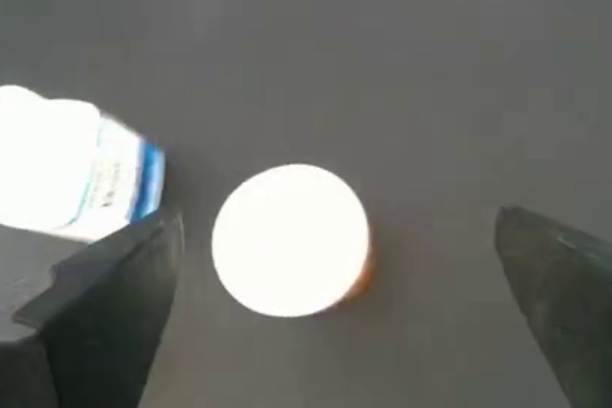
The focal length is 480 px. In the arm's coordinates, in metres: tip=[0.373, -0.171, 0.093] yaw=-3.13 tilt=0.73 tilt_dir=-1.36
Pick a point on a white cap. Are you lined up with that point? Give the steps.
White cap: pixel (291, 227)
Going straight down, the gripper lands at: (349, 252)
Gap right in the picture ≈ -0.018 m
Gap up in the picture ≈ 0.008 m
Picture right, in the arm's axes = (cos(yaw), sin(yaw)) = (cos(-3.13), sin(-3.13)) = (-1.000, -0.012)
Picture up, in the arm's axes = (-sin(yaw), cos(yaw)) = (0.012, -1.000)
Move = gap right × picture right + gap up × picture up = -0.018 × (-1.000, -0.012) + 0.008 × (0.012, -1.000) = (0.018, -0.008) m
New position = tip + move = (0.373, -0.171) + (0.018, -0.008) = (0.391, -0.179) m
Length of the move = √(0.018² + (-0.008)²) = 0.01970 m
Lined up (within 0.02 m)? 0.01970 < 0.02, so yes
